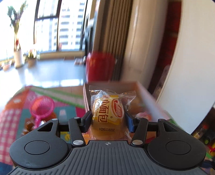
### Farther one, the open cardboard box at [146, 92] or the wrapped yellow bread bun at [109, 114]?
The open cardboard box is deeper.

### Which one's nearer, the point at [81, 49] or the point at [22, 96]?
The point at [22, 96] is nearer the lens.

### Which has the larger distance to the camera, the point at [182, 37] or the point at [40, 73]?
The point at [40, 73] sits farther back.

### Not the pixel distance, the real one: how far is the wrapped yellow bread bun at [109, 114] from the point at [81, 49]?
About 2631mm.

